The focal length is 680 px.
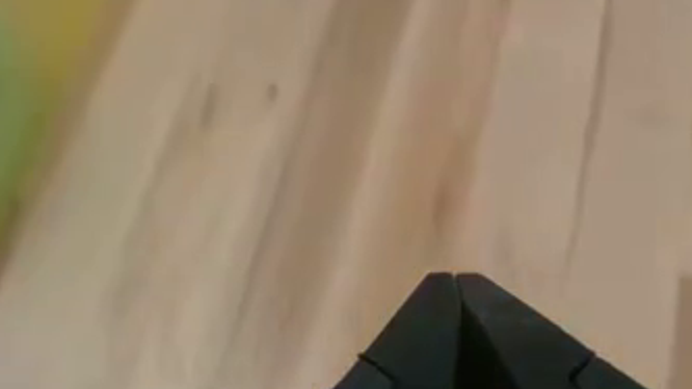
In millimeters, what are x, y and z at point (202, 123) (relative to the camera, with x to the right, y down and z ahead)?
(-62, -31, 300)

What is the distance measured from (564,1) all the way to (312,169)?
0.467ft

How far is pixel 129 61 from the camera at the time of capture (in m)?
0.317

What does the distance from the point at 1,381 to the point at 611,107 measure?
10.61 inches

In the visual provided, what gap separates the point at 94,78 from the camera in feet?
1.035

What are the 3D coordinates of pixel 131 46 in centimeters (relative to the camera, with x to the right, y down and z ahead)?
(-9.8, -6.9, 32.0)

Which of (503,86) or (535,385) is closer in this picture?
(535,385)

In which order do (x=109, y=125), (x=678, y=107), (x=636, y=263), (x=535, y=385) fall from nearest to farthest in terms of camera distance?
1. (x=535, y=385)
2. (x=636, y=263)
3. (x=678, y=107)
4. (x=109, y=125)

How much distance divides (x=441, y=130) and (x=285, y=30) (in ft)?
0.291

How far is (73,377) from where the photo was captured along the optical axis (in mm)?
264

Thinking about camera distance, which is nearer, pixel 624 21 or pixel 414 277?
pixel 414 277

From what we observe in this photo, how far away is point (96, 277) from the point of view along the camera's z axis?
278mm

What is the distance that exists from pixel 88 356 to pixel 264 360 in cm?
6.8

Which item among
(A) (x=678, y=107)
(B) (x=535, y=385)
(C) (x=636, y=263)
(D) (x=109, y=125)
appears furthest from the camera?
(D) (x=109, y=125)

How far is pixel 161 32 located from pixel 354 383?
0.283 m

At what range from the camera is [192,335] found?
26.5cm

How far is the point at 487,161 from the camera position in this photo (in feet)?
0.920

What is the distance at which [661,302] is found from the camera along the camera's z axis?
25.1 cm

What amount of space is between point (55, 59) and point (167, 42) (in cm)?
5.2

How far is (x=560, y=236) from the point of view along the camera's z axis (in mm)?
265

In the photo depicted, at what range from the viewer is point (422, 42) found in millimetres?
306

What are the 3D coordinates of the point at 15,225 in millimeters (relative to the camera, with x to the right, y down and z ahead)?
(-136, 13, 290)

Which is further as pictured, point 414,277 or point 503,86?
point 503,86
